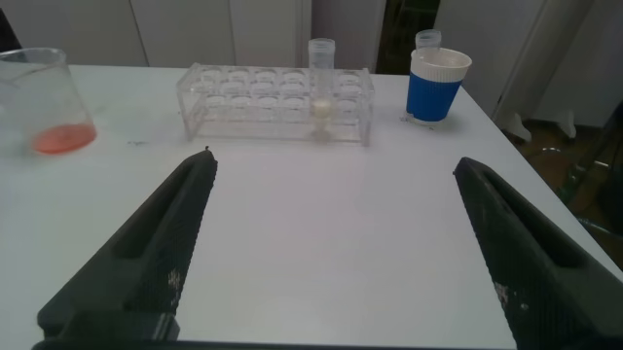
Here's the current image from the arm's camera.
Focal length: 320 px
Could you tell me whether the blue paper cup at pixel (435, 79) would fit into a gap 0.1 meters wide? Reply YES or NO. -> YES
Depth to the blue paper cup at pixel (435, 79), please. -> approx. 40.5 centimeters
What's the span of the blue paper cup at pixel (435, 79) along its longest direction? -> approx. 10.2 centimeters
